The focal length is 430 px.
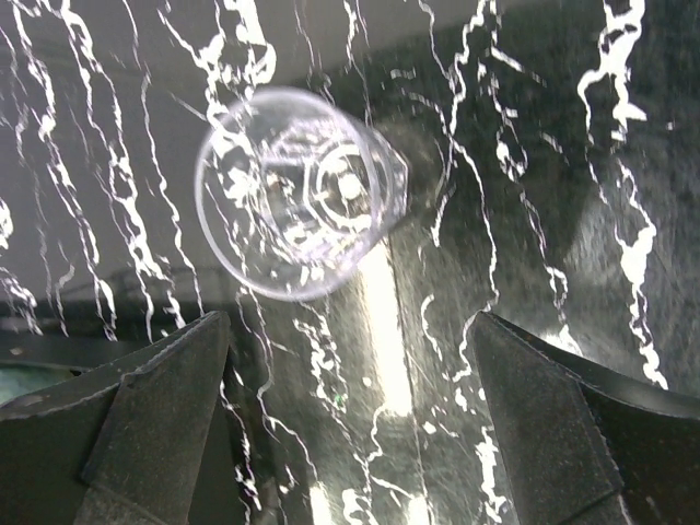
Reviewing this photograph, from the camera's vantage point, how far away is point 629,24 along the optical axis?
7.53 inches

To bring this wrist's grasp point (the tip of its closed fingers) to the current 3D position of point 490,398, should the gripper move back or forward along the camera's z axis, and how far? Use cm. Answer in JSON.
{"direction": "back", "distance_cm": 1.8}

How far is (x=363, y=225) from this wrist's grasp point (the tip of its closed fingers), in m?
0.117

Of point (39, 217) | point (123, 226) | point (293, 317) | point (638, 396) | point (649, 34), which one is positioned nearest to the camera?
point (638, 396)

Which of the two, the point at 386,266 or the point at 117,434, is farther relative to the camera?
the point at 386,266

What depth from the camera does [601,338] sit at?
0.740ft

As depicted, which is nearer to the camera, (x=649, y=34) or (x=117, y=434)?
(x=117, y=434)

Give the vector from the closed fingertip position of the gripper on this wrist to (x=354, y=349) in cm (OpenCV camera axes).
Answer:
(0.2, 3.4, 13.0)

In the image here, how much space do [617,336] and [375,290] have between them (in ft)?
0.438

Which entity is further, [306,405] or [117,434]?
[306,405]

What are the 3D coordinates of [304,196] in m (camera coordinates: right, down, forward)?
(-0.031, -0.044, 0.266)

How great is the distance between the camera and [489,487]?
26.8 cm

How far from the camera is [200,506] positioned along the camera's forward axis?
0.268 m

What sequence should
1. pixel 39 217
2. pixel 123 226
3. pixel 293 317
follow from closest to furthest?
pixel 293 317, pixel 123 226, pixel 39 217

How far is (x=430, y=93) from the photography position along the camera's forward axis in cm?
22.7

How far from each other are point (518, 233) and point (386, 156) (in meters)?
0.083

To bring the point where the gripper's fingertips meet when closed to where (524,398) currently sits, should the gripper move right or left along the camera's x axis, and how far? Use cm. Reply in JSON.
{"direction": "right", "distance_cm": 4.3}

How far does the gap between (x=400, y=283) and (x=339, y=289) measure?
41mm

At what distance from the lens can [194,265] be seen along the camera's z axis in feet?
1.015

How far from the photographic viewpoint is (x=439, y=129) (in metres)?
0.230

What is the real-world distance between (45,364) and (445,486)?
27.8 centimetres

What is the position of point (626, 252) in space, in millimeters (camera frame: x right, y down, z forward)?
(136, -8, 212)

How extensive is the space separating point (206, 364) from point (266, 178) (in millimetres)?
170

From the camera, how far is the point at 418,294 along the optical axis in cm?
25.6

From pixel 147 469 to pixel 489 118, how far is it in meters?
0.210

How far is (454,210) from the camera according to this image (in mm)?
237

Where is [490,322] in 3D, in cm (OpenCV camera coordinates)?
(4.2, 1.7, 13.2)
